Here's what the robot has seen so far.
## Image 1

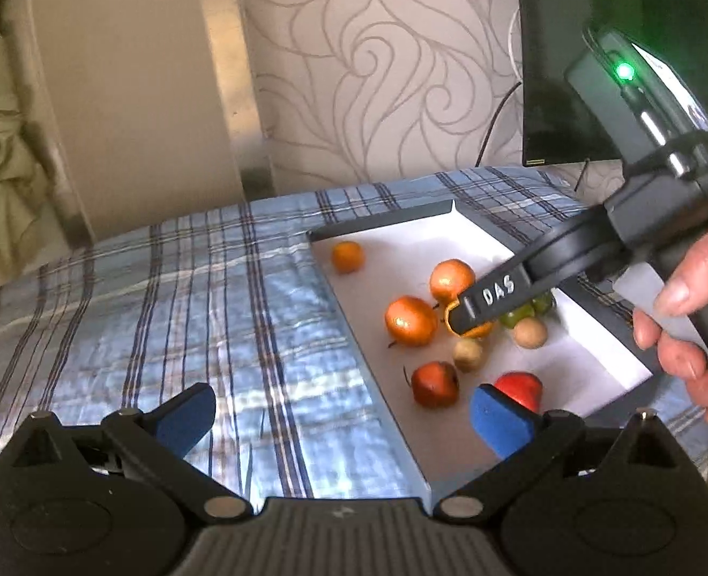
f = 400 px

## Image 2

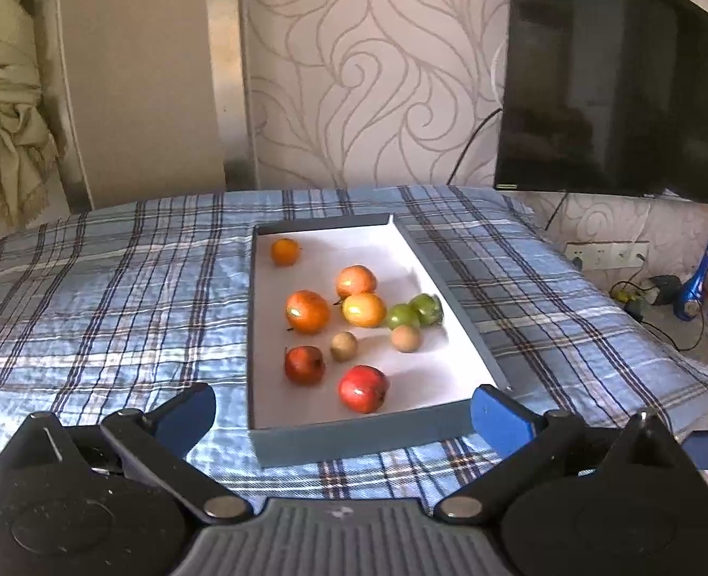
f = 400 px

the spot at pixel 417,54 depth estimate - 25.7 inches
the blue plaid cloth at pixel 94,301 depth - 16.3 inches
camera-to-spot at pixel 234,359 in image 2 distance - 13.5 inches
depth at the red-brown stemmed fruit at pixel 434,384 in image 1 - 9.4 inches
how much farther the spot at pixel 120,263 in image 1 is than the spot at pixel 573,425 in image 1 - 15.2 inches
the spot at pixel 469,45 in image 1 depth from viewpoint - 24.6 inches
